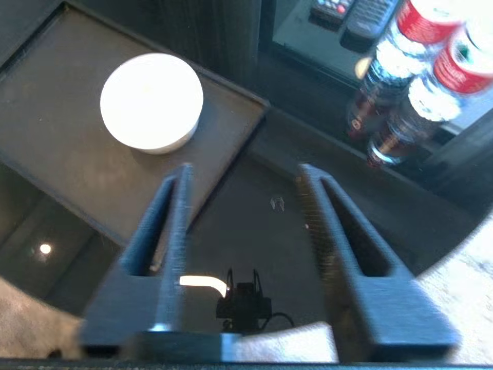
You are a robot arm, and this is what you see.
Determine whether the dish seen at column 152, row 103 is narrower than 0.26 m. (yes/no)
yes
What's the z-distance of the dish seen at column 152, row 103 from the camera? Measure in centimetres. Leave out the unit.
43.3
